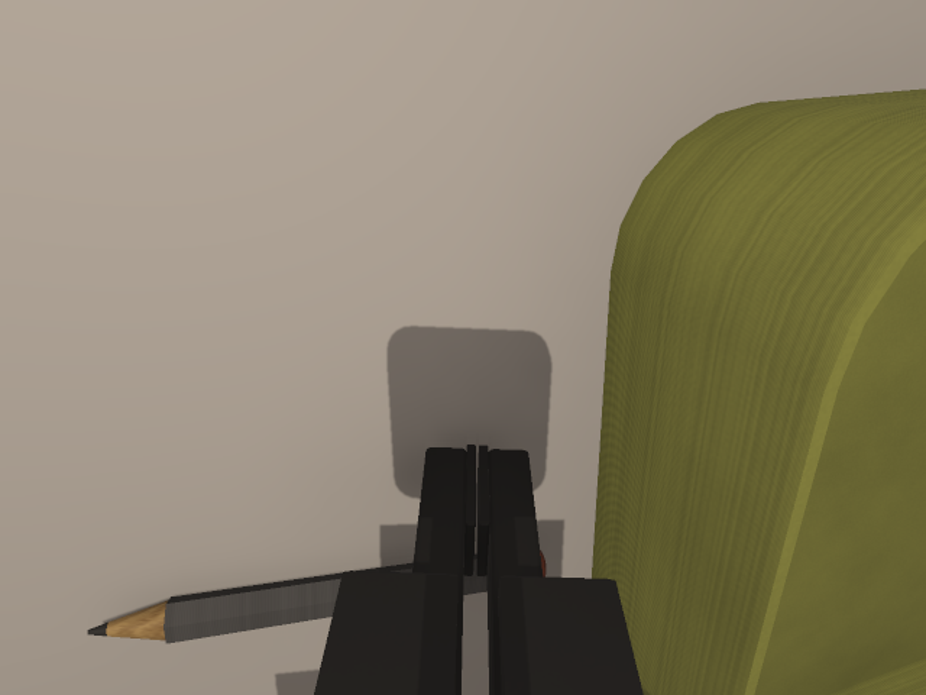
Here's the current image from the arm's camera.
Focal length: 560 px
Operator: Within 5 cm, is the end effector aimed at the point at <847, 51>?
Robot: no
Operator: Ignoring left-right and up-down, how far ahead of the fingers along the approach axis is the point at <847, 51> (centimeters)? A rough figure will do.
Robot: roughly 4 cm
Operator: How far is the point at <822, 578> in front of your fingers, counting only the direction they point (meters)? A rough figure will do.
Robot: roughly 0.03 m
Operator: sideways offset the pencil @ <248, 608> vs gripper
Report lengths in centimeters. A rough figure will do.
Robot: 5 cm to the left
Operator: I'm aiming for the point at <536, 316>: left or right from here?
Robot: right
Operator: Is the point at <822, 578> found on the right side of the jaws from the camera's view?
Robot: yes
